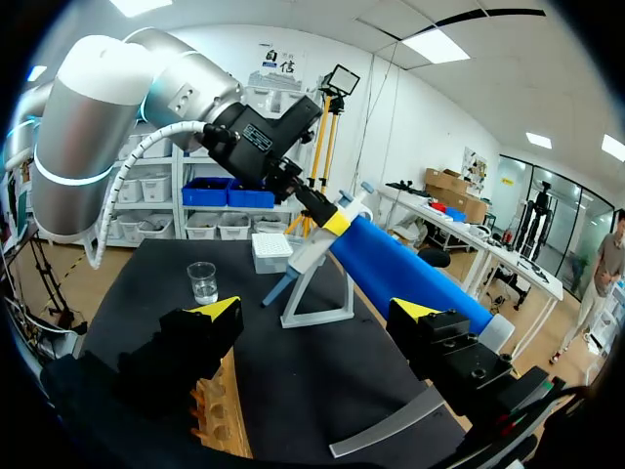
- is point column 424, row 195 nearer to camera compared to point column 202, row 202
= no
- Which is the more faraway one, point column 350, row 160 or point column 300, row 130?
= point column 350, row 160
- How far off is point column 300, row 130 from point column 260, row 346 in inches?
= 14.4
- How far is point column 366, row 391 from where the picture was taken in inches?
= 10.5
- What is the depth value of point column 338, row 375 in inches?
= 11.7
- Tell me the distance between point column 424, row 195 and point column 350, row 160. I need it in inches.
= 39.9
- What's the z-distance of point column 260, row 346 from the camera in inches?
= 13.2
